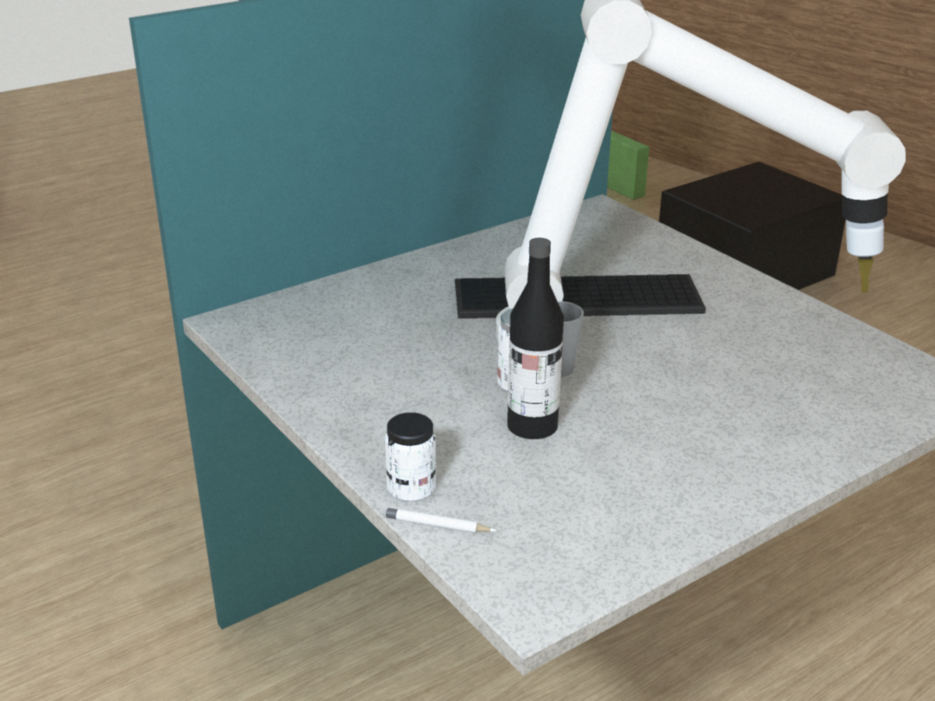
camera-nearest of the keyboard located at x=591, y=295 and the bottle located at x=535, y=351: the bottle
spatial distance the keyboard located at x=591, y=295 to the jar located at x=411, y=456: 64 centimeters
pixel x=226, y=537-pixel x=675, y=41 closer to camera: pixel x=675, y=41
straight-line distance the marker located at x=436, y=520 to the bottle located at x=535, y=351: 28 centimeters
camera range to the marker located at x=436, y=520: 149 centimeters
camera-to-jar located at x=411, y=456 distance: 150 centimeters
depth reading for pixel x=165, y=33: 174 centimeters
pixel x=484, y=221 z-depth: 228 centimeters
